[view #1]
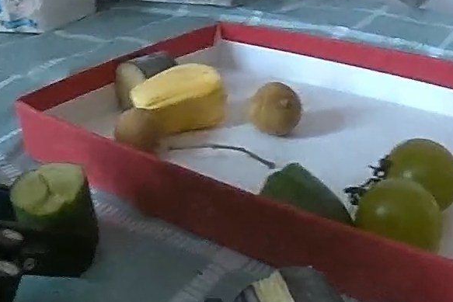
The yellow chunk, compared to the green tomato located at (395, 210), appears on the left side in the image.
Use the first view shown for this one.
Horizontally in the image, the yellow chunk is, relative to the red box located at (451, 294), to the left.
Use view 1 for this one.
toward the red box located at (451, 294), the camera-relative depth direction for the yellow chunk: closer
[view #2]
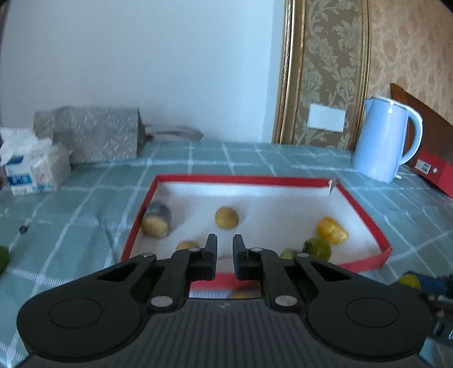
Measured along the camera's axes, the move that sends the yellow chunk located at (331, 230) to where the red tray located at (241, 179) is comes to 11.5 centimeters to the left, 7.1 centimeters up and 9.4 centimeters forward.
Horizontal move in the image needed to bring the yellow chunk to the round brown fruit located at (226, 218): left.
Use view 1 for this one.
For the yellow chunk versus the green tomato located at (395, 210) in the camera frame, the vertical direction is up.
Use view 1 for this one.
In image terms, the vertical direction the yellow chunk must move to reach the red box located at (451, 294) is down.
